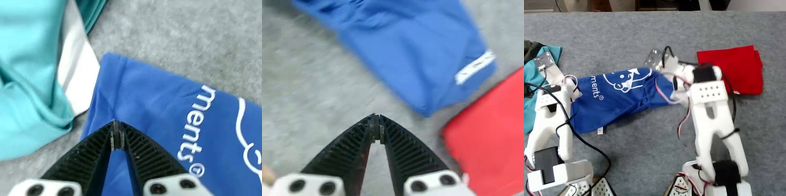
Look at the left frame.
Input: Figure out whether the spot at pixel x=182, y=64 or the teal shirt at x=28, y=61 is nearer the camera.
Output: the teal shirt at x=28, y=61
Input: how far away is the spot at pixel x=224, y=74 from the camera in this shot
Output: about 16 cm
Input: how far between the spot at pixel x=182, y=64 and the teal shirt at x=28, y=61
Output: about 12 cm
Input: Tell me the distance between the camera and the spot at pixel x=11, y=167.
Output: about 14 cm
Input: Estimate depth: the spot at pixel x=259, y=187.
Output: about 16 cm
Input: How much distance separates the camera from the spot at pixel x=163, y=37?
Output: about 16 cm
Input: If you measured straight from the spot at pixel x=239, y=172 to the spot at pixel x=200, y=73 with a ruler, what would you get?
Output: about 9 cm
